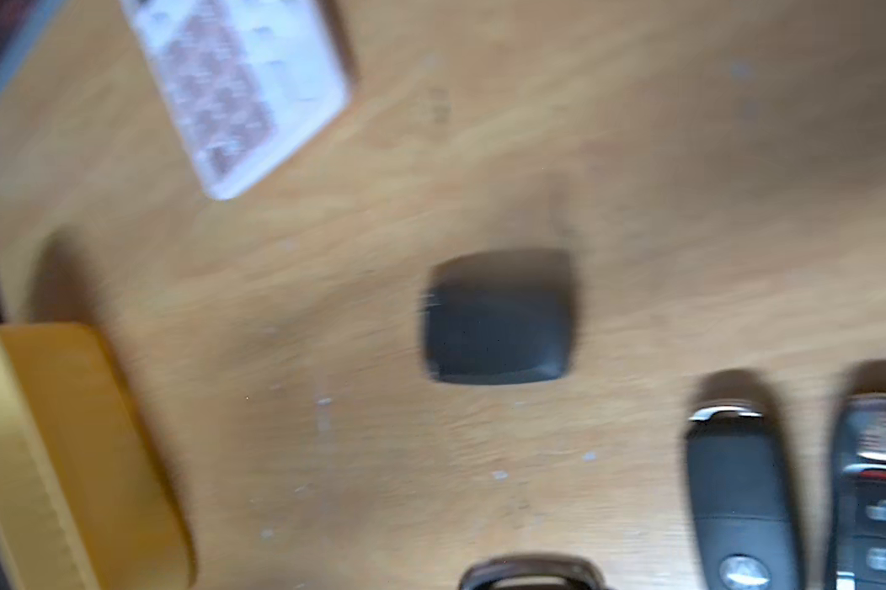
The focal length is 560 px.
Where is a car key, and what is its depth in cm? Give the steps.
Location: (743, 513)
Edge pixels: (693, 524), (791, 507)
Size in pixels = sqrt((791 - 693)**2 + (524 - 507)**2) = 99 px
Actual size ~ 3.0 cm
Distance from the camera = focal length * actual size / size in pixels = 560 * 3.0 / 99 = 17.0 cm
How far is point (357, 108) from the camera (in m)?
0.256
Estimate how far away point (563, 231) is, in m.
0.212
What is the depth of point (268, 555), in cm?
36.6
